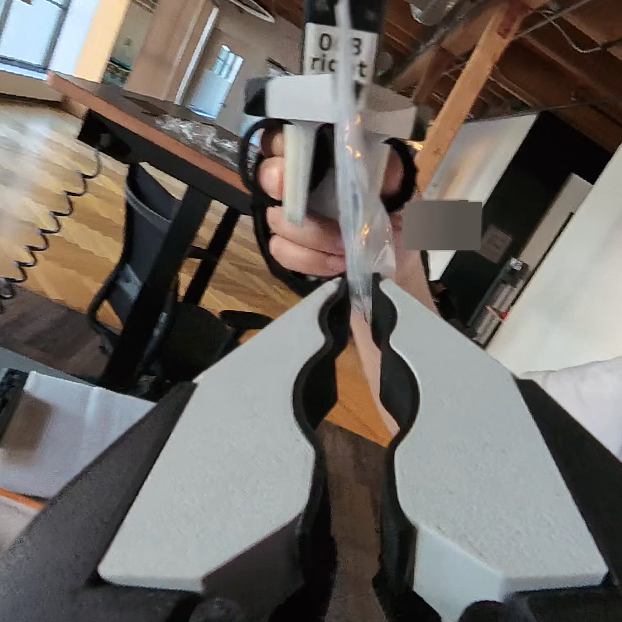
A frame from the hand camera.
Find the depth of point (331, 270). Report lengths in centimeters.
27.8
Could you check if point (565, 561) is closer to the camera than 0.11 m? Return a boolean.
True
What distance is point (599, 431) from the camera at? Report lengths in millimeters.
388
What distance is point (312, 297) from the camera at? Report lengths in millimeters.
122
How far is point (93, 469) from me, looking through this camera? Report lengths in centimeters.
8.2
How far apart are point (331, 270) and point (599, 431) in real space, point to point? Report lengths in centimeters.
27.0
